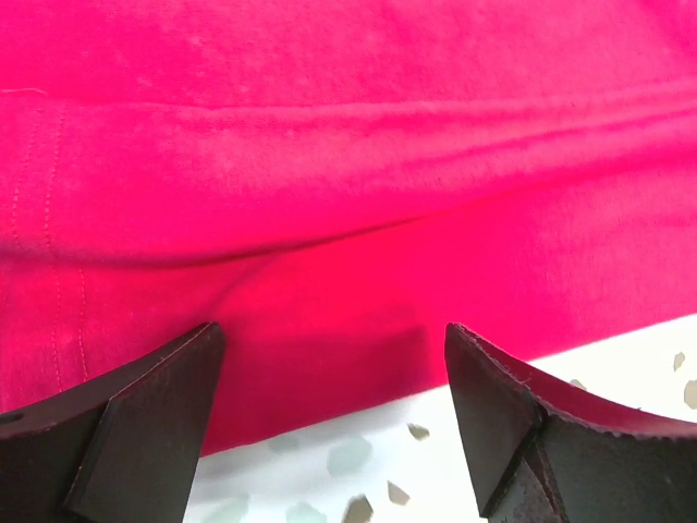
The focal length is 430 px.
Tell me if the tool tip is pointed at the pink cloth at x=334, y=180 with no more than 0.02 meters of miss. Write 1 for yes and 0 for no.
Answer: 0
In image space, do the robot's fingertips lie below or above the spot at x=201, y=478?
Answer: above
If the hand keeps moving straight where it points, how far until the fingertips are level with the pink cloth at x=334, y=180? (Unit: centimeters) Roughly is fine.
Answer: 4 centimeters
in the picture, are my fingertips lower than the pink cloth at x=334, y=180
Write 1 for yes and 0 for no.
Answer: 1
